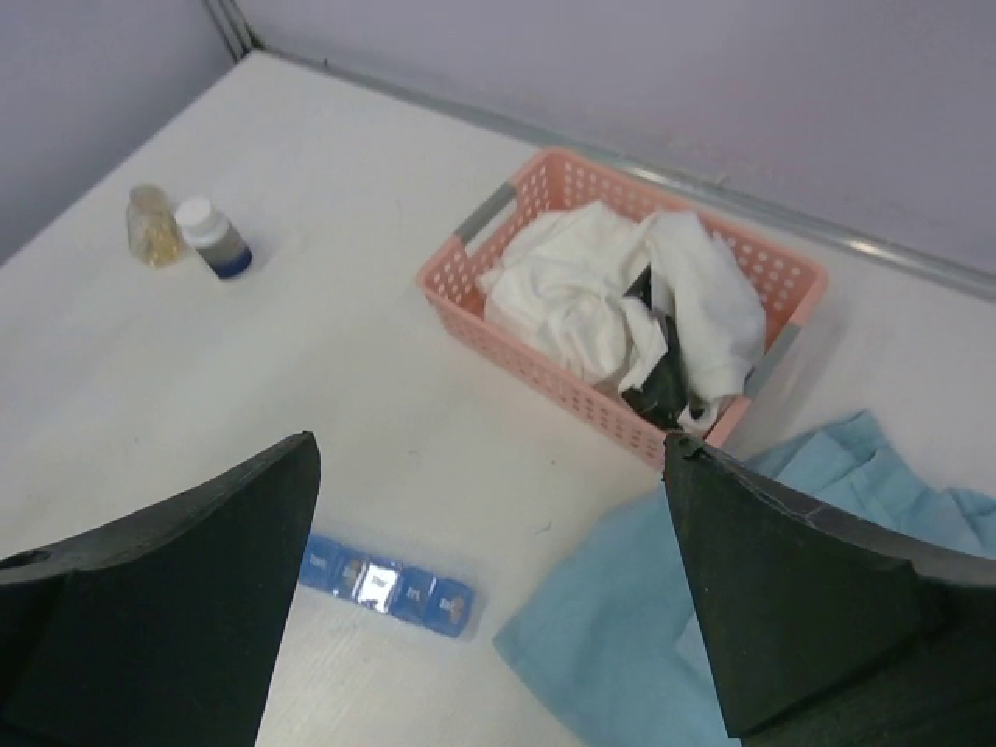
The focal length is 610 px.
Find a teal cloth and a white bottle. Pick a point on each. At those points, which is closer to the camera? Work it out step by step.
Teal cloth: pixel (603, 645), depth: about 44.3 cm
White bottle: pixel (209, 232), depth: about 62.1 cm
Depths: 44.3 < 62.1
Closer: teal cloth
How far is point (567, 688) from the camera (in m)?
0.435
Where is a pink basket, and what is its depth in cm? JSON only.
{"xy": [557, 179], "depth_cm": 61.3}
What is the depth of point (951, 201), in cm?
54.5
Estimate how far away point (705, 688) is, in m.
0.426
